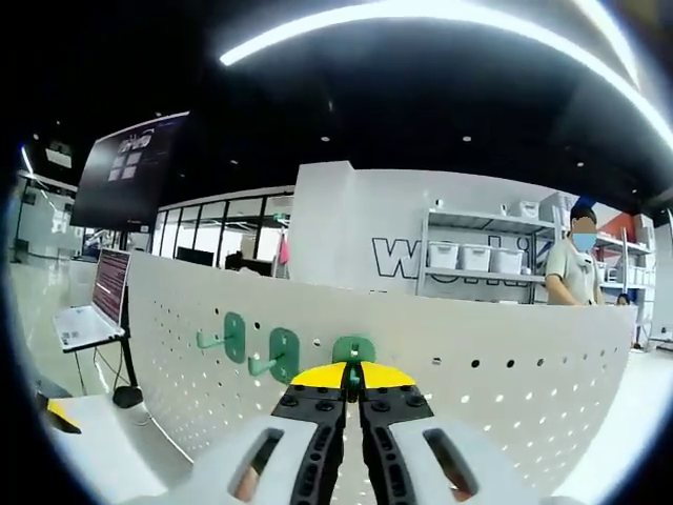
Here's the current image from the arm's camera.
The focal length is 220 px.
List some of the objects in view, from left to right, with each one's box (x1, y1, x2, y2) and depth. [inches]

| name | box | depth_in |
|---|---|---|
| large black monitor | [176, 246, 215, 266] | 92.9 |
| metal shelving unit | [416, 208, 560, 303] | 73.9 |
| white storage bin | [428, 241, 458, 269] | 75.3 |
| white storage bin | [458, 244, 491, 271] | 72.2 |
| white storage bin | [490, 248, 524, 275] | 70.0 |
| white storage bin | [509, 201, 539, 220] | 70.9 |

